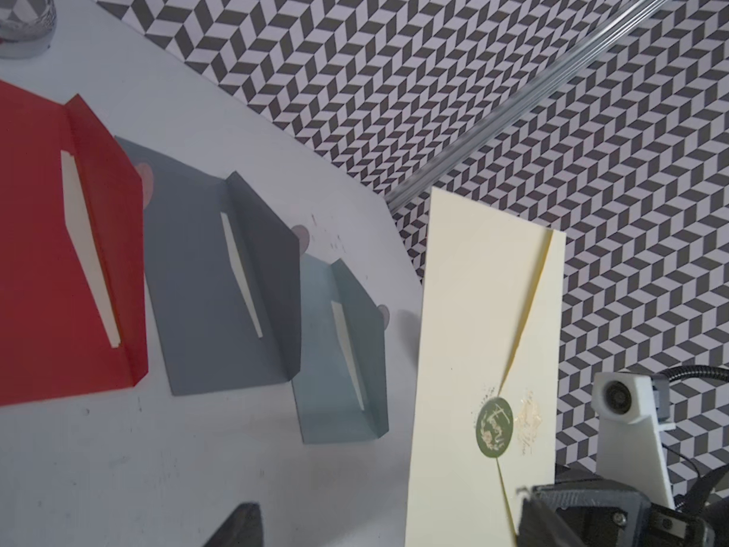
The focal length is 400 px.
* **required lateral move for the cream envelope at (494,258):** Right.
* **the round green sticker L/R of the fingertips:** Right.
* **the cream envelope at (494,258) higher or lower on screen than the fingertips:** Higher.
